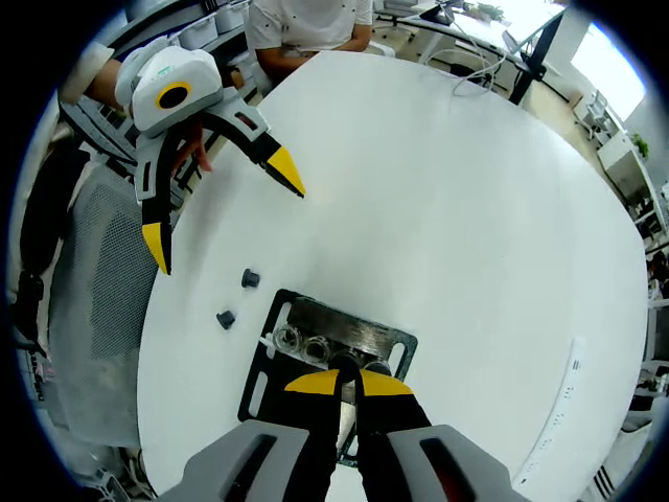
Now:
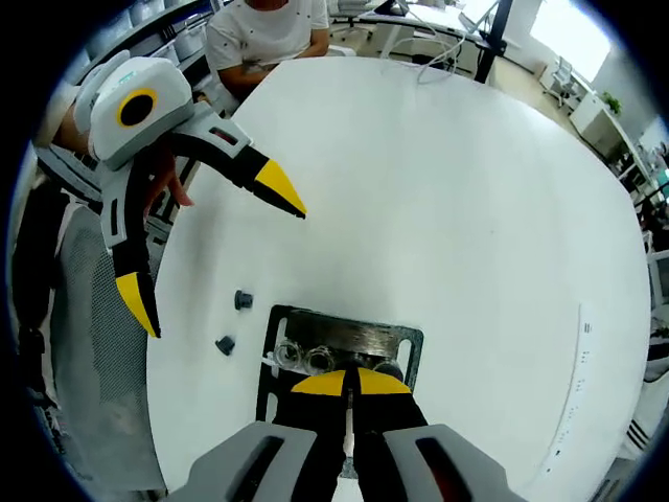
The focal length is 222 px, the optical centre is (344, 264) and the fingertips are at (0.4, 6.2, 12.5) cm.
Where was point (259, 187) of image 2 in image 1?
[270, 168]
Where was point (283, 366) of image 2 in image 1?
[280, 349]
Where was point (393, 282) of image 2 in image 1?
[397, 286]
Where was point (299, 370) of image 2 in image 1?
[295, 355]
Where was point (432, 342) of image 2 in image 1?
[425, 349]
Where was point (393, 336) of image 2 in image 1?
[389, 338]
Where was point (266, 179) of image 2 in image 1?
[276, 163]
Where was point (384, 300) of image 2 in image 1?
[385, 301]
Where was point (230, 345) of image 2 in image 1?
[230, 320]
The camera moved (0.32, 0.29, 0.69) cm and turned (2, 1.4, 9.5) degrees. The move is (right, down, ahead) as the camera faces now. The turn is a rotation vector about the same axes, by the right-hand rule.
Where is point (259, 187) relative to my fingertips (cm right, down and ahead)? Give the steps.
Same point in image 1: (270, 168)
Lens distortion: too large to triangulate
Depth ≈ 14.3 cm
Right of the camera ≈ -6.0 cm
Down from the camera ≈ -5.5 cm
Offset = (right, down, depth) − fingertips = (-6.0, -5.5, 14.3) − (0.4, 6.2, 12.5) = (-6.4, -11.7, 1.8) cm
Is that point where the fingertips would close? no
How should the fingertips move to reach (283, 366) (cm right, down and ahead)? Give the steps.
Same point in image 1: (280, 349)
Lens distortion: small
Without the rotation = (280, 349) rotated by (-2, -1.4, -9.5) degrees = (289, 369)
Parallax in x = 289 − 283 = 6 px, too small to triangulate
Depth ≈ 13.5 cm
Right of the camera ≈ -4.1 cm
Down from the camera ≈ 6.9 cm
Offset = (right, down, depth) − fingertips = (-4.1, 6.9, 13.5) − (0.4, 6.2, 12.5) = (-4.5, 0.7, 1.0) cm
Is that point where the fingertips would close? maybe
